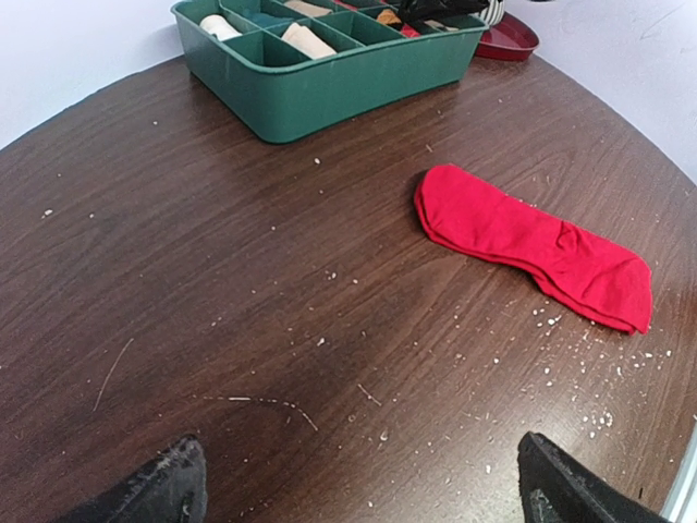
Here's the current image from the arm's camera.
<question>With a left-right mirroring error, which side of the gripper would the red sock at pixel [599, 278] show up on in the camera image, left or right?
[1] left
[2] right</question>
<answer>[1] left</answer>
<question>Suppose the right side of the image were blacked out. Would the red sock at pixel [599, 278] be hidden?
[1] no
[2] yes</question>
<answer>[2] yes</answer>
